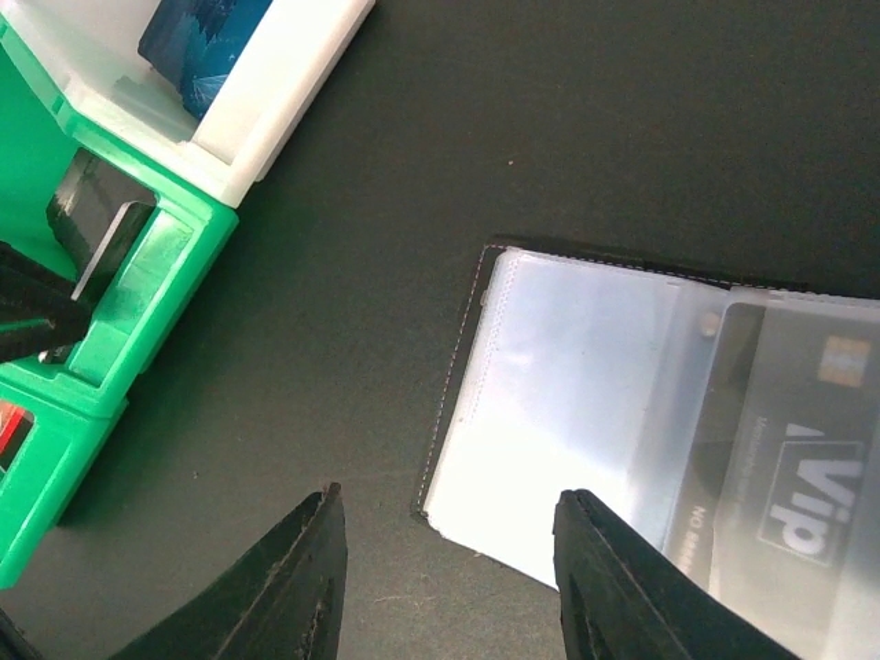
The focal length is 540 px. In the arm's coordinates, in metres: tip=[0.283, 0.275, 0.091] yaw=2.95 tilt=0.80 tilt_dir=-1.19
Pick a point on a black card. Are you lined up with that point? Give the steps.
Black card: at (798, 481)
Going straight down, the gripper lands at: (578, 483)
Gap right in the picture ≈ 0.057 m
Gap up in the picture ≈ 0.004 m
Picture right, in the arm's axes = (cos(yaw), sin(yaw)) = (cos(2.95), sin(2.95)) = (-0.982, 0.190)
Picture up, in the arm's axes = (-sin(yaw), cos(yaw)) = (-0.190, -0.982)
Move = gap right · picture right + gap up · picture up = 0.057 · (-0.982, 0.190) + 0.004 · (-0.190, -0.982) = (-0.057, 0.007) m
New position = tip + move = (0.283, 0.275) + (-0.057, 0.007) = (0.226, 0.282) m
Distance to move = √((-0.057)² + 0.007²) = 0.057 m
Lined up (within 0.02 m)? 0.057 ≥ 0.02, so no
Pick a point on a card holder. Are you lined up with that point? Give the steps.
Card holder: at (578, 414)
Going straight down, the gripper lands at: (578, 483)
Gap right in the picture ≈ 0.004 m
Gap up in the picture ≈ 0.021 m
Picture right, in the arm's axes = (cos(yaw), sin(yaw)) = (cos(2.95), sin(2.95)) = (-0.982, 0.190)
Picture up, in the arm's axes = (-sin(yaw), cos(yaw)) = (-0.190, -0.982)
Move = gap right · picture right + gap up · picture up = 0.004 · (-0.982, 0.190) + 0.021 · (-0.190, -0.982) = (-0.008, -0.020) m
New position = tip + move = (0.283, 0.275) + (-0.008, -0.020) = (0.275, 0.255) m
Distance to move = √((-0.008)² + (-0.020)²) = 0.022 m
Lined up (within 0.02 m)? 0.022 ≥ 0.02, so no
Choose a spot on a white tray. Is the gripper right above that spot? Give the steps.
White tray: at (277, 83)
Going straight down, the gripper lands at: (578, 483)
Gap right in the picture ≈ -0.106 m
Gap up in the picture ≈ 0.157 m
Picture right, in the arm's axes = (cos(yaw), sin(yaw)) = (cos(2.95), sin(2.95)) = (-0.982, 0.190)
Picture up, in the arm's axes = (-sin(yaw), cos(yaw)) = (-0.190, -0.982)
Move = gap right · picture right + gap up · picture up = -0.106 · (-0.982, 0.190) + 0.157 · (-0.190, -0.982) = (0.074, -0.174) m
New position = tip + move = (0.283, 0.275) + (0.074, -0.174) = (0.357, 0.101) m
Distance to move = √(0.074² + (-0.174)²) = 0.189 m
Lined up (within 0.02 m)? 0.189 ≥ 0.02, so no
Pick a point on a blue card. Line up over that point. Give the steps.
Blue card: at (208, 41)
Going straight down, the gripper lands at: (578, 483)
Gap right in the picture ≈ -0.166 m
Gap up in the picture ≈ 0.207 m
Picture right, in the arm's axes = (cos(yaw), sin(yaw)) = (cos(2.95), sin(2.95)) = (-0.982, 0.190)
Picture up, in the arm's axes = (-sin(yaw), cos(yaw)) = (-0.190, -0.982)
Move = gap right · picture right + gap up · picture up = -0.166 · (-0.982, 0.190) + 0.207 · (-0.190, -0.982) = (0.124, -0.235) m
New position = tip + move = (0.283, 0.275) + (0.124, -0.235) = (0.407, 0.040) m
Distance to move = √(0.124² + (-0.235)²) = 0.266 m
Lined up before the move (within 0.02 m)? 0.266 ≥ 0.02, so no
